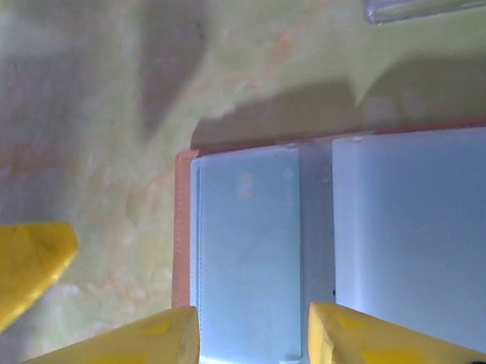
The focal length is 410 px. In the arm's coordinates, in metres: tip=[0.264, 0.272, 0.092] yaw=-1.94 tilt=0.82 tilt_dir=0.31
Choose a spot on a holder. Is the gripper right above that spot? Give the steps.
Holder: at (380, 238)
Where the gripper would land: (357, 290)
Gap right in the picture ≈ 0.009 m
Gap up in the picture ≈ 0.018 m
Picture right, in the arm's axes = (cos(yaw), sin(yaw)) = (cos(-1.94), sin(-1.94)) = (-0.361, -0.933)
Picture up, in the arm's axes = (-sin(yaw), cos(yaw)) = (0.933, -0.361)
Move = gap right * picture right + gap up * picture up = 0.009 * (-0.361, -0.933) + 0.018 * (0.933, -0.361) = (0.014, -0.015) m
Goal = tip + move = (0.264, 0.272) + (0.014, -0.015) = (0.278, 0.257) m
Length of the move = sqrt(0.014^2 + (-0.015)^2) = 0.021 m
Lined up (within 0.02 m)? 0.021 >= 0.02, so no
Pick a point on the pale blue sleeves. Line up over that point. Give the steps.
Pale blue sleeves: at (248, 249)
Where the gripper would land: (357, 290)
Gap right in the picture ≈ -0.046 m
Gap up in the picture ≈ 0.014 m
Picture right, in the arm's axes = (cos(yaw), sin(yaw)) = (cos(-1.94), sin(-1.94)) = (-0.361, -0.933)
Picture up, in the arm's axes = (-sin(yaw), cos(yaw)) = (0.933, -0.361)
Move = gap right * picture right + gap up * picture up = -0.046 * (-0.361, -0.933) + 0.014 * (0.933, -0.361) = (0.030, 0.038) m
Goal = tip + move = (0.264, 0.272) + (0.030, 0.038) = (0.294, 0.310) m
Length of the move = sqrt(0.030^2 + 0.038^2) = 0.048 m
Lined up before moving (within 0.02 m)? 0.048 >= 0.02, so no
